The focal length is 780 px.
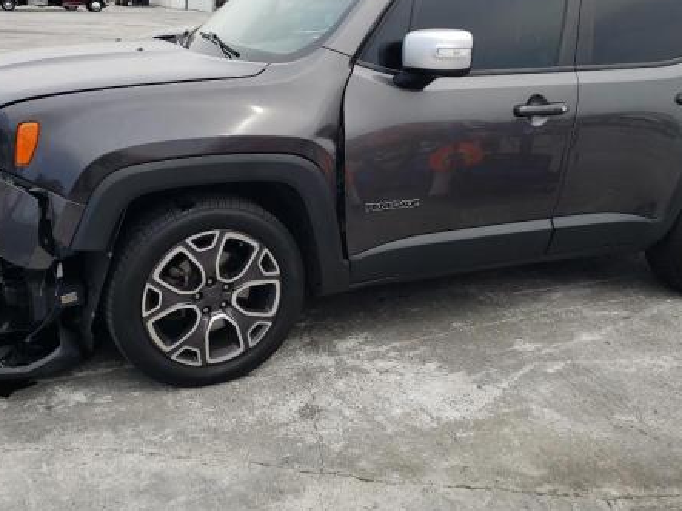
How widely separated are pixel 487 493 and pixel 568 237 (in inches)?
63.9

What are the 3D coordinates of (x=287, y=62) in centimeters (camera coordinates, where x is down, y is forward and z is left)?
(-81, 323, 23)

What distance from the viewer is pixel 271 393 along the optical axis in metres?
3.26

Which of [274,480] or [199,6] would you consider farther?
[199,6]

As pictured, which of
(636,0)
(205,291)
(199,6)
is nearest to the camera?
(205,291)

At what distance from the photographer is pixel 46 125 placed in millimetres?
2810

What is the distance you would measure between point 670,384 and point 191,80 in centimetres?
245

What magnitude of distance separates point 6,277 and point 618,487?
243 centimetres

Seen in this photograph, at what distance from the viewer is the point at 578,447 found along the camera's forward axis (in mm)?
2976

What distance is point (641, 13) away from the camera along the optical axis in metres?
3.88

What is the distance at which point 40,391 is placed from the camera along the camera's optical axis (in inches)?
126

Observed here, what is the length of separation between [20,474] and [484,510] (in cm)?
157

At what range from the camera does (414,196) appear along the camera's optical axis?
11.1 feet

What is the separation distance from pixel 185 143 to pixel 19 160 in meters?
0.60

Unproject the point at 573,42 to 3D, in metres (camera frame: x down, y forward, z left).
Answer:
(-1.03, 3.69, -1.12)

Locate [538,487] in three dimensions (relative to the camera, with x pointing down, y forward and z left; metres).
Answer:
(0.80, 2.73, -0.69)

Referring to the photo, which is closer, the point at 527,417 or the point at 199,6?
the point at 527,417

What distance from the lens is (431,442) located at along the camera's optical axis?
2.96 m

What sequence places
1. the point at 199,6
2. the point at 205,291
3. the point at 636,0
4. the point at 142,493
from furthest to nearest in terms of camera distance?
the point at 199,6
the point at 636,0
the point at 205,291
the point at 142,493

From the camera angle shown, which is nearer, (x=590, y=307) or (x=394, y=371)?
(x=394, y=371)

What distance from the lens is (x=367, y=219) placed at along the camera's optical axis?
3329mm

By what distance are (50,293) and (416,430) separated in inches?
59.2

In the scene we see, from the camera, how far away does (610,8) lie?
379 centimetres
